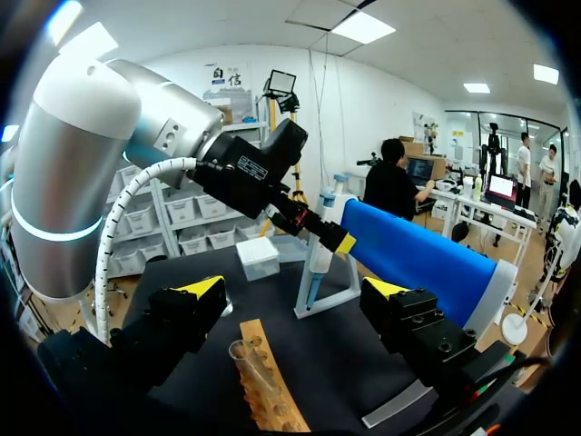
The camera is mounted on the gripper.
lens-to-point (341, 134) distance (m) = 2.6
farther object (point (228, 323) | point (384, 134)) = point (384, 134)
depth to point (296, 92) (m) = 2.2
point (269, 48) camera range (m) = 1.9
